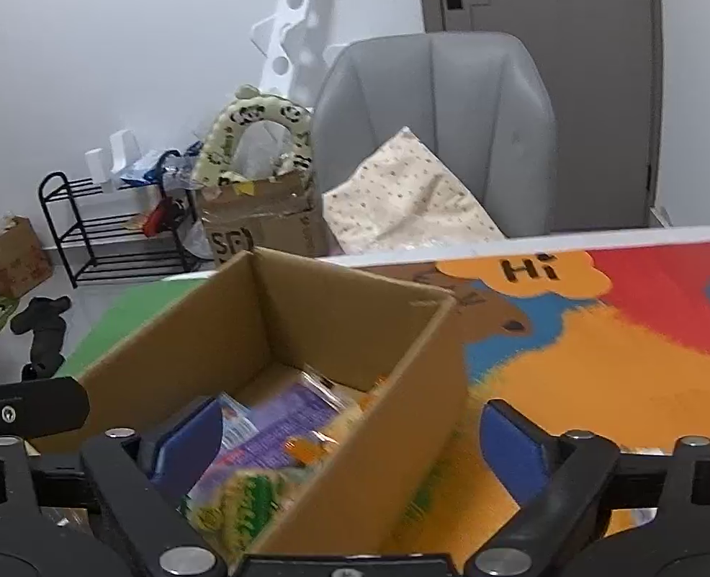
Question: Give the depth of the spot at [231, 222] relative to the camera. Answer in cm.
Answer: About 176.5 centimetres.

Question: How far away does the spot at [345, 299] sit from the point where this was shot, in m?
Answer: About 0.335 metres.

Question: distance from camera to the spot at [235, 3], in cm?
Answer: About 167.9 centimetres.

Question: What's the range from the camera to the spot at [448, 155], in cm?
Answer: About 103.0 centimetres.

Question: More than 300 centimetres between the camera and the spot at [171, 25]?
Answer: No.

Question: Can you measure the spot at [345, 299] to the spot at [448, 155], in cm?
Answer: About 76.9 centimetres.

